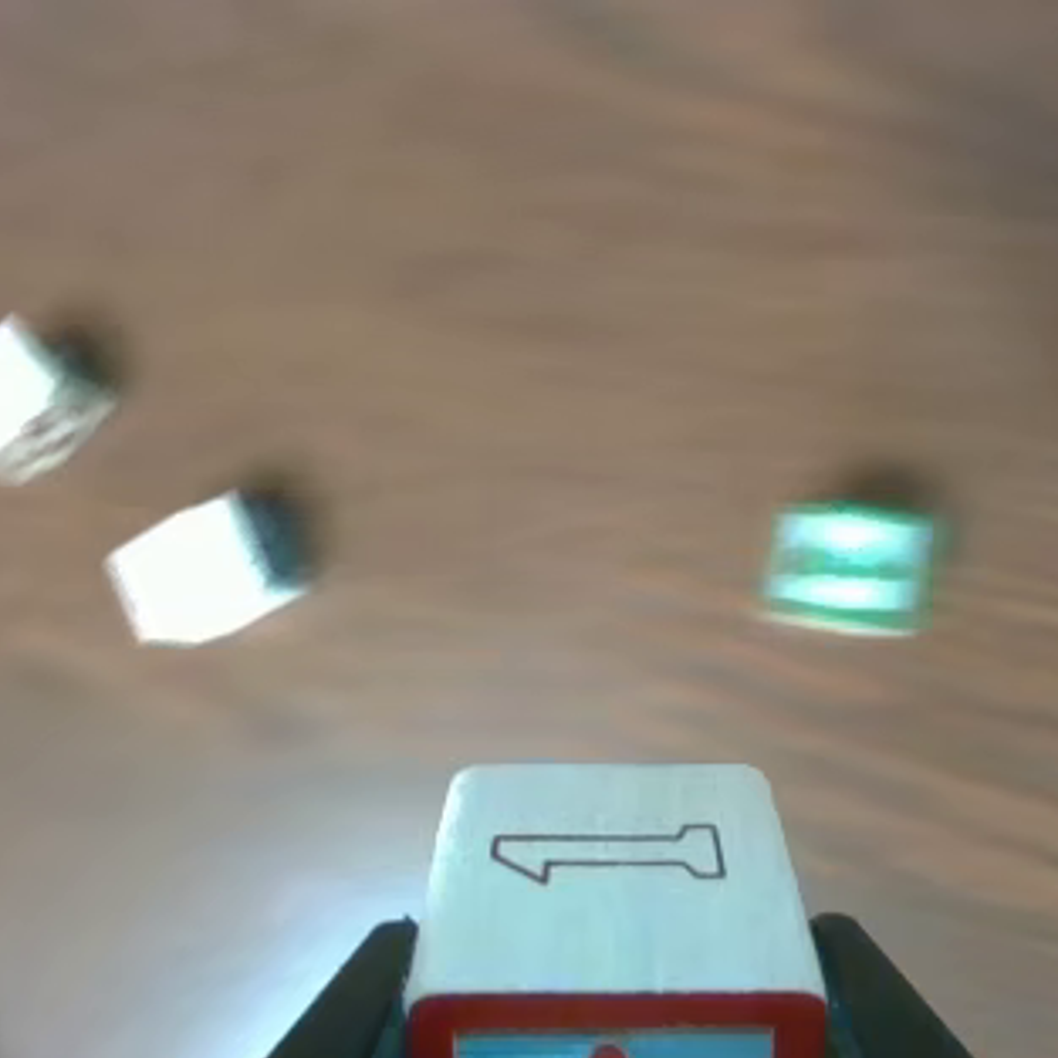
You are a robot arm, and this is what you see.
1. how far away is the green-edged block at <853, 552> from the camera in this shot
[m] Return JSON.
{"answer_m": 0.273}
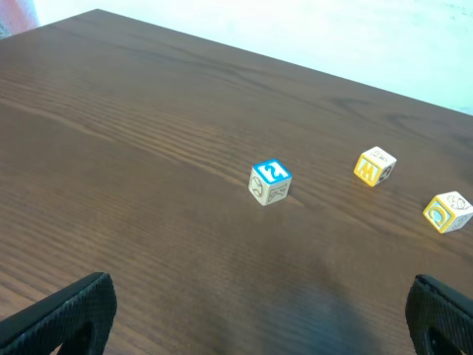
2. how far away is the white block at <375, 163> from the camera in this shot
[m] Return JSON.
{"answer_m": 0.352}
